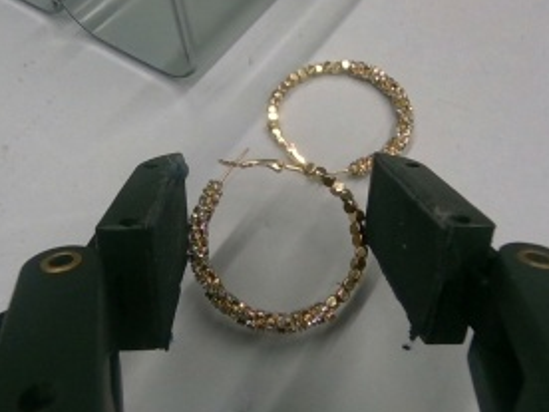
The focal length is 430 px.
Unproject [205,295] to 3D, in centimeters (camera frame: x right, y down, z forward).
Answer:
(-1.8, 2.3, 10.8)

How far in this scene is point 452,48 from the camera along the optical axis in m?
0.148

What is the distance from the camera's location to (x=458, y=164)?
0.127 m

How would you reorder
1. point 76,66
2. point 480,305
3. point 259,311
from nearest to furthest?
point 480,305, point 259,311, point 76,66

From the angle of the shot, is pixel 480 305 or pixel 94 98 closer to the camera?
pixel 480 305

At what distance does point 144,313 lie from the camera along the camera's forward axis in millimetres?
74

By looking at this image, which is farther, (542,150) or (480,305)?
(542,150)

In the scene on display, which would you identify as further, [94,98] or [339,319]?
[94,98]

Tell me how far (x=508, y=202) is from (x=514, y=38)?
65 millimetres

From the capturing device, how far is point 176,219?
0.091m

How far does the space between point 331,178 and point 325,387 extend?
0.056 m

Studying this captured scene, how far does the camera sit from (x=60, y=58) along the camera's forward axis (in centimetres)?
14.7

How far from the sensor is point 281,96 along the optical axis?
13.8 centimetres

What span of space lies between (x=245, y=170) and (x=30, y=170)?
0.213ft

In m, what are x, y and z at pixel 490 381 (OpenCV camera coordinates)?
(0.034, 0.028, 0.069)

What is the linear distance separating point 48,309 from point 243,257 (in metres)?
0.059

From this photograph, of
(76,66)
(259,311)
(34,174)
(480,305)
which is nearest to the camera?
(480,305)

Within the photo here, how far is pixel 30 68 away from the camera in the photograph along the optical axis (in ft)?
0.477

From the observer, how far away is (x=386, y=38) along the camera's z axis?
151 millimetres

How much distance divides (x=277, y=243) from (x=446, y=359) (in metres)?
0.049

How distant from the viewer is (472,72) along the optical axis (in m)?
0.144

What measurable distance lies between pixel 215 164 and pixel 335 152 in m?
0.035

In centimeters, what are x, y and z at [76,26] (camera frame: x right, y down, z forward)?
(-7.2, -6.5, 15.5)
